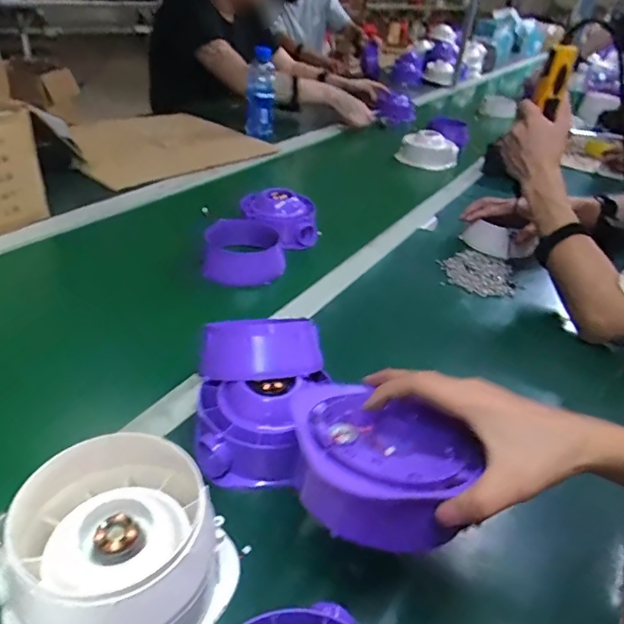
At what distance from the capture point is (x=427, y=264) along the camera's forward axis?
796 millimetres

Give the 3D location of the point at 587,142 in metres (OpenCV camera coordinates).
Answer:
(0.796, -0.489, 1.460)

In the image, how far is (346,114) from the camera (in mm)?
1403

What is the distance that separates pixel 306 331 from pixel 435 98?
6.069 ft

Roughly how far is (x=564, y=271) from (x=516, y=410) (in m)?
0.388

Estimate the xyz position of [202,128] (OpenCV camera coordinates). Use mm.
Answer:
(-266, -445, 1222)

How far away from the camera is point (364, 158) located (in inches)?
56.50

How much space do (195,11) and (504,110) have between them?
0.969m

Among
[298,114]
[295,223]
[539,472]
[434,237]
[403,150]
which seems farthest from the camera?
[298,114]

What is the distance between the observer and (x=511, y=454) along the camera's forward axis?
1.067 feet

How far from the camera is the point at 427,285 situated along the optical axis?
76.2cm

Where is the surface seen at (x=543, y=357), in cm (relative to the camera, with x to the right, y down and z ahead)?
(31.2, 6.2, 68.1)

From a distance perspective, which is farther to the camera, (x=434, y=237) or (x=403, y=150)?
(x=403, y=150)

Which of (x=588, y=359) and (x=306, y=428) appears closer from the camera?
(x=306, y=428)

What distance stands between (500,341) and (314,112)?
1.008 m

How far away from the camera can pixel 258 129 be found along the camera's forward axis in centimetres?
127.8

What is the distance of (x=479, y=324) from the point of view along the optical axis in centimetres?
70.6

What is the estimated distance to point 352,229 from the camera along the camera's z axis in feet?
5.204

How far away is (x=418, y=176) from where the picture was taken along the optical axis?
1288mm

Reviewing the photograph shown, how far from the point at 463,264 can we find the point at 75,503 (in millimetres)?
651

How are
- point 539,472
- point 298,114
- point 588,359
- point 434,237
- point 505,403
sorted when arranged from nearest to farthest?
point 539,472, point 505,403, point 588,359, point 434,237, point 298,114

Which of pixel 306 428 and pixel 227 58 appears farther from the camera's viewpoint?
pixel 227 58

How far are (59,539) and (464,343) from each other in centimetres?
55.1
